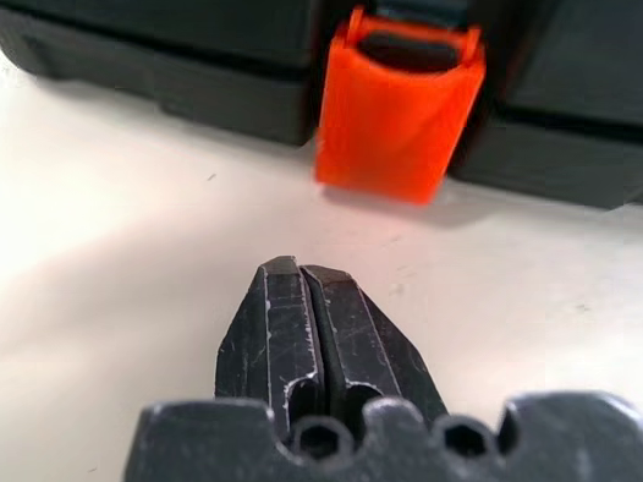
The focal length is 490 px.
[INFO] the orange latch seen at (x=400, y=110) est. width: 2.7 cm
